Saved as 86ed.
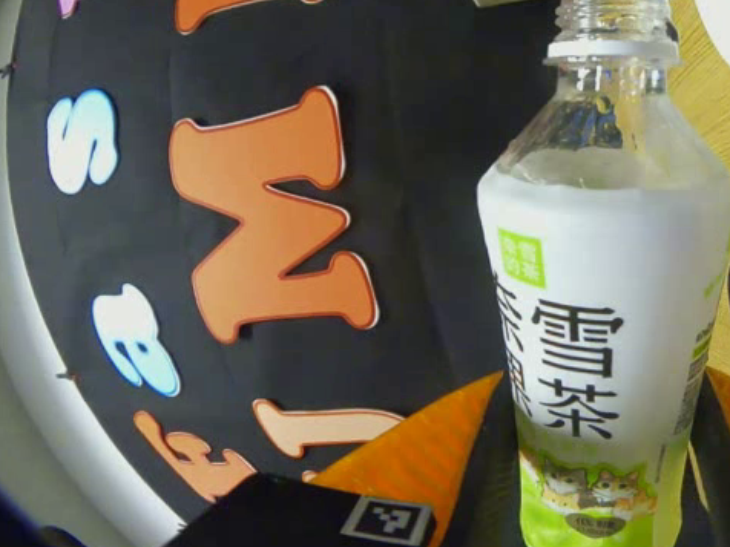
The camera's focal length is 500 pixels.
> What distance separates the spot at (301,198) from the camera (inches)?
24.9
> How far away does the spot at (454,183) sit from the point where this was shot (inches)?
23.2
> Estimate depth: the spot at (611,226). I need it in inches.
2.9
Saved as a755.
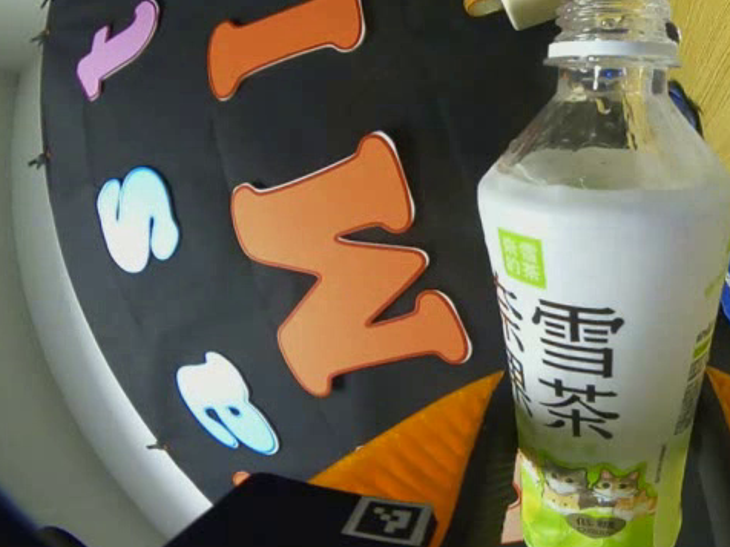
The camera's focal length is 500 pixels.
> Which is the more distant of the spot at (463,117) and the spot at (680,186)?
spot at (463,117)
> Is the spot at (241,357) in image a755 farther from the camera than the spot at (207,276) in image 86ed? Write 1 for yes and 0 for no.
1
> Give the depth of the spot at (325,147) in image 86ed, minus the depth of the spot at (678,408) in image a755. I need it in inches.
20.9
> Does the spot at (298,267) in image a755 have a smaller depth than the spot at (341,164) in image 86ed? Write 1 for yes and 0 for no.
0
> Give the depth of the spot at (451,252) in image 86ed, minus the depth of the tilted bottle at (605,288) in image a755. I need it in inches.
20.2
